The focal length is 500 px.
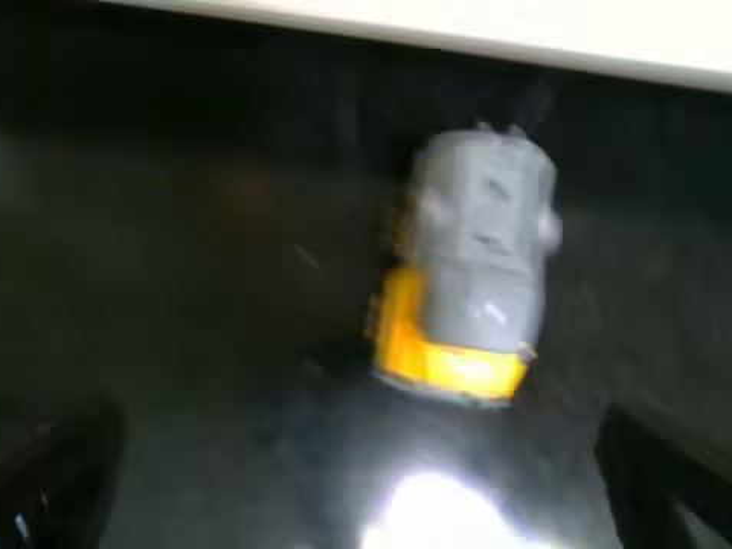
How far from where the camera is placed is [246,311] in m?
0.238

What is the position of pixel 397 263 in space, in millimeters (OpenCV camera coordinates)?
(15, -6, 249)

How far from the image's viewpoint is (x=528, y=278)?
0.182 meters

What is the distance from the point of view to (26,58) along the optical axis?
0.253 metres

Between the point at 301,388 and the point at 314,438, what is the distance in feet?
0.079

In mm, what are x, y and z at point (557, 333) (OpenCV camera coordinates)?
(94, 29, 250)

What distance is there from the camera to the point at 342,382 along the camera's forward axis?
0.236 metres

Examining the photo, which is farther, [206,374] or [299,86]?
[299,86]

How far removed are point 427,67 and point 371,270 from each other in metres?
0.117

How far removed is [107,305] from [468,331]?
17.1 centimetres

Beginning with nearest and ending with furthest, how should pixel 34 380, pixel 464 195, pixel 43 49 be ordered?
pixel 464 195 < pixel 34 380 < pixel 43 49

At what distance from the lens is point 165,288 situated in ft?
0.776

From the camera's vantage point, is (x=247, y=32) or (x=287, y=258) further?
(x=247, y=32)

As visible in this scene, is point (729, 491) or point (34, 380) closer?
point (729, 491)

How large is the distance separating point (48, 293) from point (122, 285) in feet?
0.120

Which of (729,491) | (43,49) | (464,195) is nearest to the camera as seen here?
(729,491)

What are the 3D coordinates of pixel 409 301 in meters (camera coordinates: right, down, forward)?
(0.017, 0.011, 0.201)

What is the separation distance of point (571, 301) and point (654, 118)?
0.113m

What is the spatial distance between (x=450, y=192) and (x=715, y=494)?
13.3 centimetres

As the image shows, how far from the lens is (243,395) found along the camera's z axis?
230 millimetres

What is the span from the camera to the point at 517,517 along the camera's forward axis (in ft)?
0.758

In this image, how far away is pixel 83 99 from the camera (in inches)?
9.90

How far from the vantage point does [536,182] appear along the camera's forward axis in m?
0.186
